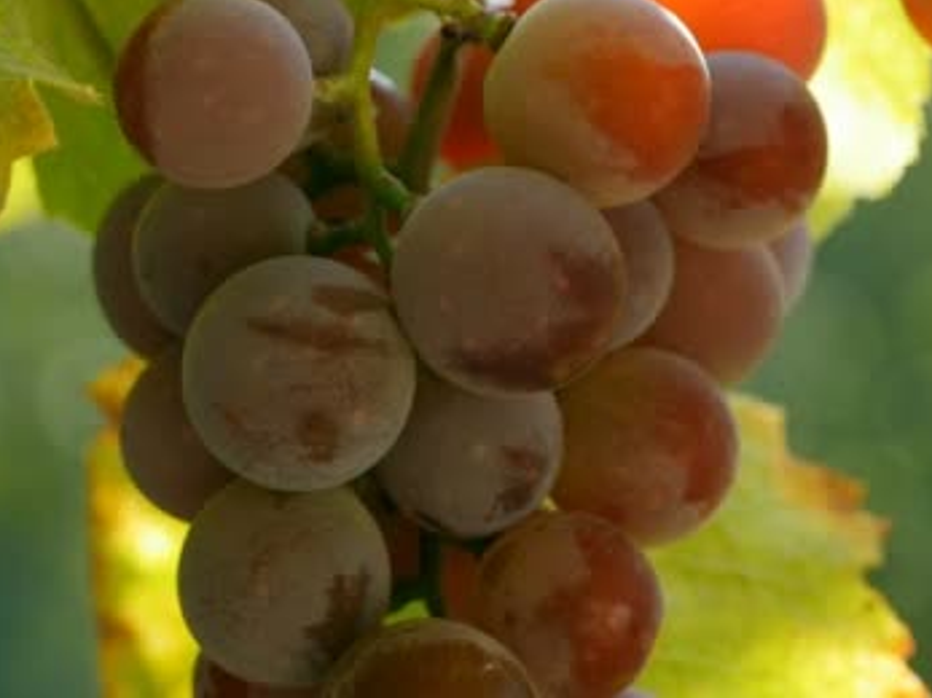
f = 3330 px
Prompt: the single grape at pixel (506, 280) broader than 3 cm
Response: no

